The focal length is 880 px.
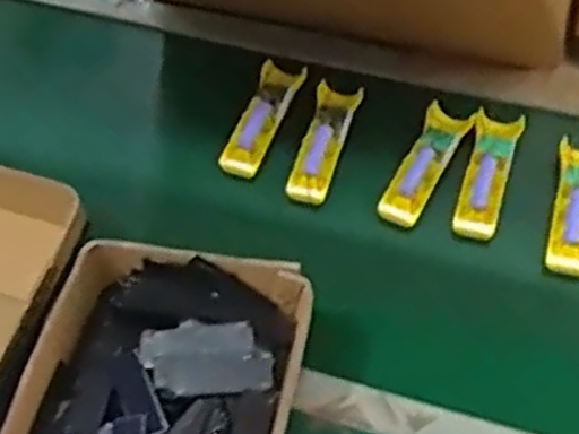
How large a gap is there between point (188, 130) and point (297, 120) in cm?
13.0

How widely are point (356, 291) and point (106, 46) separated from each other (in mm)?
497

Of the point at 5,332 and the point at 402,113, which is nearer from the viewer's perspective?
the point at 5,332

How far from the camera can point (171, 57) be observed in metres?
1.104

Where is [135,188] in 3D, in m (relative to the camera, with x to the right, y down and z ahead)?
(-0.175, -0.033, 0.992)

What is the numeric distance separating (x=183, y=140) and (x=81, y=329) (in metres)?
0.279

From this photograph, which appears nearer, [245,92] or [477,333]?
[477,333]

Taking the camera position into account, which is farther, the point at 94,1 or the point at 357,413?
the point at 94,1

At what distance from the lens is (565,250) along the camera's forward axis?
885 mm

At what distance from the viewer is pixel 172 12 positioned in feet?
3.839

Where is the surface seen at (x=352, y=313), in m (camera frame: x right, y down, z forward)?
(0.065, 0.099, 0.899)

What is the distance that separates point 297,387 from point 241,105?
36.6cm

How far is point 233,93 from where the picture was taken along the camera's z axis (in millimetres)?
1029

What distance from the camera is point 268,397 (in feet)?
2.565

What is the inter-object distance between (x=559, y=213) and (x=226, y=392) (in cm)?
39.1

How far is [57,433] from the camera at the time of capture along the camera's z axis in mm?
775

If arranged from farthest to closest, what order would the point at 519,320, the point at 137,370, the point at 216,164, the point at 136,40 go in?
the point at 136,40 > the point at 216,164 > the point at 519,320 > the point at 137,370

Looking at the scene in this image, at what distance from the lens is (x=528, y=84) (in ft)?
3.514

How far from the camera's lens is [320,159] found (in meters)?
0.970

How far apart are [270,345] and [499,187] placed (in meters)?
0.308

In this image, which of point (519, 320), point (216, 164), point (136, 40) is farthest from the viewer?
point (136, 40)

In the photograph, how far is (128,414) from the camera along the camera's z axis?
30.22 inches

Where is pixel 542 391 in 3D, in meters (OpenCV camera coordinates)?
(0.251, 0.174, 0.870)
